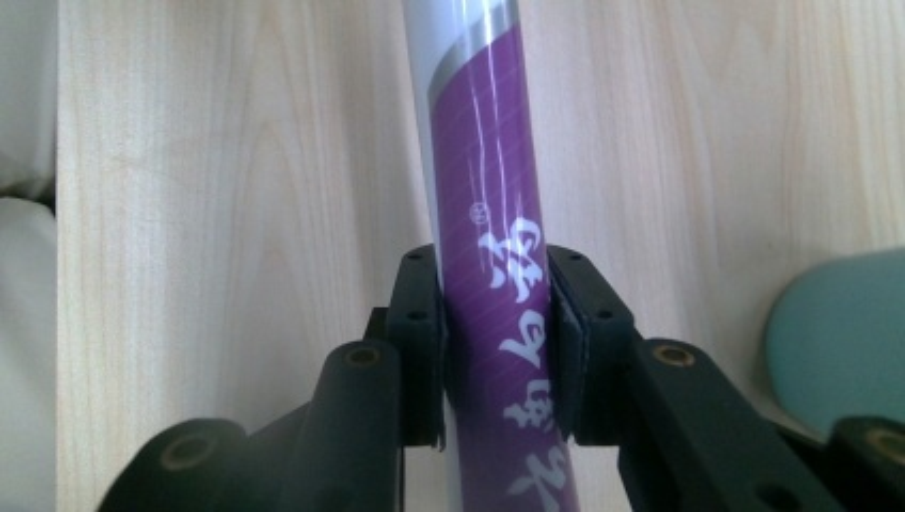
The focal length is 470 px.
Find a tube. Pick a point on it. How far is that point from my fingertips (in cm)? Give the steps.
Where the fingertips would meet: pixel (488, 282), depth ≈ 11.2 cm
Tube: pixel (466, 58), depth ≈ 8.2 cm
Ahead = object depth − fingertip depth = 8.2 − 11.2 = -3.0 cm
Right of the fingertips ≈ -0.6 cm
Down from the fingertips ≈ -4.1 cm
Total distance = √(ahead² + right² + down²) = √((-3.0)² + (-0.6)² + (-4.1)²) = 5.1 cm
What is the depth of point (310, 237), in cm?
16.0
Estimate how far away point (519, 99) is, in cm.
8.4
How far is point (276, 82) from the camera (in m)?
0.16
